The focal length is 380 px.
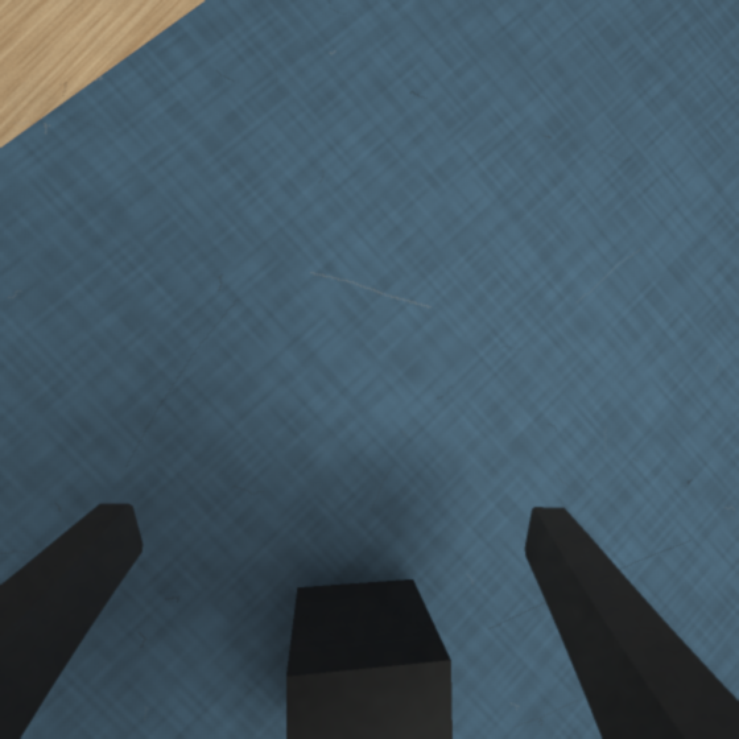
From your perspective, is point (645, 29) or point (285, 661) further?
point (645, 29)

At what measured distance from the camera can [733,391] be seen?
0.150 metres

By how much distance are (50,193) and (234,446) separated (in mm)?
100

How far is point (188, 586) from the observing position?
123 mm

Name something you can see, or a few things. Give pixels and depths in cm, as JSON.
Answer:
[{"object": "cube", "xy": [367, 665], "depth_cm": 9.1}]

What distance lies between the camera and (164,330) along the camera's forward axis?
0.410ft

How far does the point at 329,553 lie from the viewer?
0.421 feet

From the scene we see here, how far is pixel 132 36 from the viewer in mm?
130

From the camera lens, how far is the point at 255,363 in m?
0.128

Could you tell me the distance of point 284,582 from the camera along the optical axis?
126 millimetres

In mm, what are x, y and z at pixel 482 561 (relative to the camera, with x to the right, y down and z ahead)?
(40, 68, 135)

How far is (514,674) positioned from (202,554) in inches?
4.54

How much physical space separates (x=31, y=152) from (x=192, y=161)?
4.9 cm

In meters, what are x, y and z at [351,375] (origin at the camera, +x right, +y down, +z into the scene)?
(-0.006, 0.002, 0.132)

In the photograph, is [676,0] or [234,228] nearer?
[234,228]

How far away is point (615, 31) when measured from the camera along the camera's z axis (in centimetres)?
15.0

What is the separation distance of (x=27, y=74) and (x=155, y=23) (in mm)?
45
